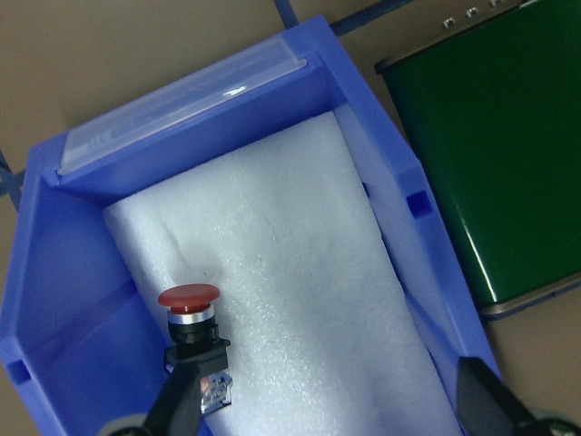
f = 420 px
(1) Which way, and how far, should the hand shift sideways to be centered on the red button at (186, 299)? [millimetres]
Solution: The side-to-side move that centers the gripper on the red button at (186, 299) is 77 mm left.
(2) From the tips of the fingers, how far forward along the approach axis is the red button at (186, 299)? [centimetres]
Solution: In the pointing direction, the distance still to close between the jaws and the red button at (186, 299) is 9.0 cm.
